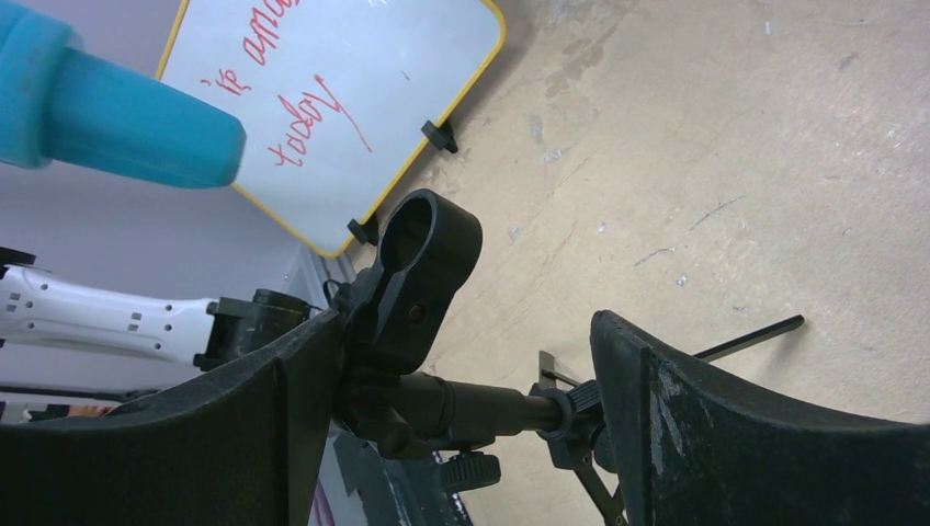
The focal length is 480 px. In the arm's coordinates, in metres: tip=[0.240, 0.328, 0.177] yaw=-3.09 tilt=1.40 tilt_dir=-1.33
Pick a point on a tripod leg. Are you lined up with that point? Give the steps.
Tripod leg: pixel (785, 326)
Going straight down, the gripper lands at: (706, 385)
Error right in the image ≈ 0.044 m
Error up in the image ≈ 0.022 m
Image right, in the arm's axes = (cos(yaw), sin(yaw)) = (cos(-3.09), sin(-3.09)) = (-0.999, -0.052)
Image up, in the arm's axes = (-sin(yaw), cos(yaw)) = (0.052, -0.999)
Move = error right × image right + error up × image up = 0.044 × (-0.999, -0.052) + 0.022 × (0.052, -0.999) = (-0.043, -0.024) m
Goal = tip + move = (0.240, 0.328) + (-0.043, -0.024) = (0.197, 0.304) m
Distance to move = √((-0.043)² + (-0.024)²) = 0.049 m
Lined up (within 0.02 m)? 0.049 ≥ 0.02, so no
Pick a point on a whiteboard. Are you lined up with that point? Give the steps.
Whiteboard: pixel (333, 71)
Going straight down, the gripper lands at: (706, 385)
Error right in the image ≈ -0.249 m
Error up in the image ≈ 0.332 m
Image right, in the arm's axes = (cos(yaw), sin(yaw)) = (cos(-3.09), sin(-3.09)) = (-0.999, -0.052)
Image up, in the arm's axes = (-sin(yaw), cos(yaw)) = (0.052, -0.999)
Move = error right × image right + error up × image up = -0.249 × (-0.999, -0.052) + 0.332 × (0.052, -0.999) = (0.266, -0.319) m
Goal = tip + move = (0.240, 0.328) + (0.266, -0.319) = (0.506, 0.009) m
Distance to move = √(0.266² + (-0.319)²) = 0.415 m
Lined up (within 0.02 m)? 0.415 ≥ 0.02, so no
